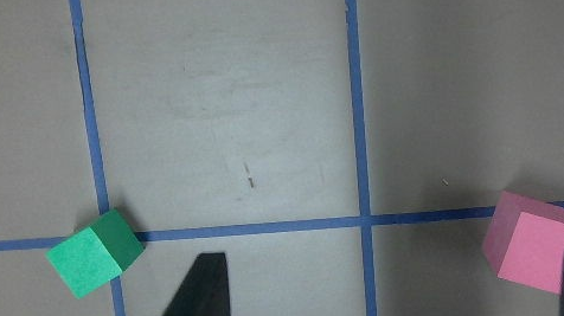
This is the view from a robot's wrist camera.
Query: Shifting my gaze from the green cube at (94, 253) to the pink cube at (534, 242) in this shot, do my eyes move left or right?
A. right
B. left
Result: A. right
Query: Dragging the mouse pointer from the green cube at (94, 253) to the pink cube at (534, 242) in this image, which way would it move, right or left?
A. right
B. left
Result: A. right
